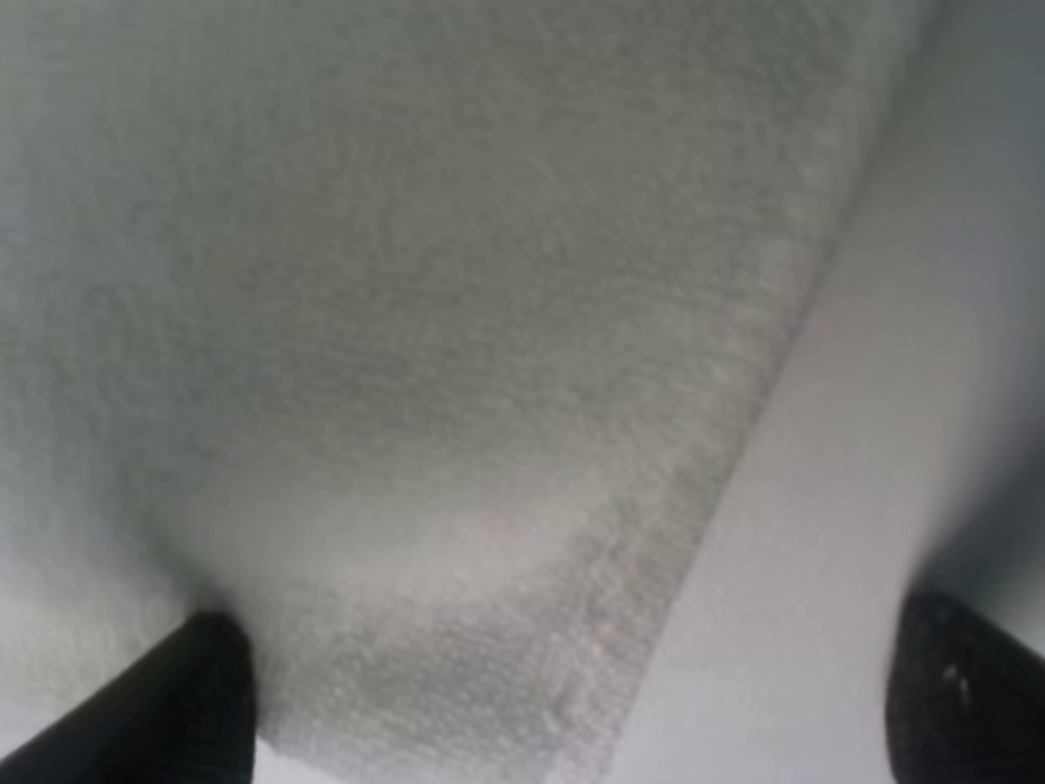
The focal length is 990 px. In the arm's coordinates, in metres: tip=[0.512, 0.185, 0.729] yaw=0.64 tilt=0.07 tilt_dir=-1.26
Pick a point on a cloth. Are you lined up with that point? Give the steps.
Cloth: pixel (404, 301)
Going straight down, the gripper lands at: (559, 639)
Error right in the picture ≈ -0.017 m
Error up in the picture ≈ 0.045 m
Picture right, in the arm's axes = (cos(yaw), sin(yaw)) = (cos(0.64), sin(0.64)) = (0.802, 0.597)
Picture up, in the arm's axes = (-sin(yaw), cos(yaw)) = (-0.597, 0.802)
Move = error right × picture right + error up × picture up = -0.017 × (0.802, 0.597) + 0.045 × (-0.597, 0.802) = (-0.040, 0.026) m
Goal = tip + move = (0.512, 0.185) + (-0.040, 0.026) = (0.472, 0.211) m
Length of the move = √((-0.040)² + 0.026²) = 0.048 m
Lined up (within 0.02 m)? 0.048 ≥ 0.02, so no
